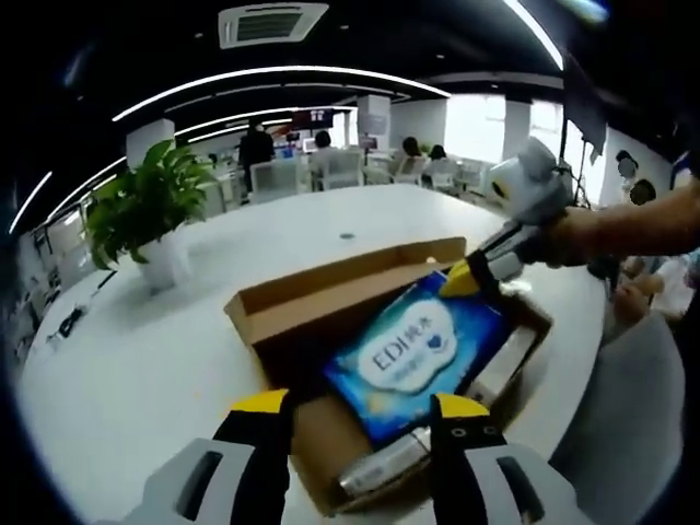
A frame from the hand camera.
the spot at pixel [232, 117] depth from viewpoint	4.11 m
sensor-to-spot at pixel [477, 179] distance	3.77 m
closer one (the spot at pixel [403, 116], the spot at pixel [498, 185])	the spot at pixel [498, 185]
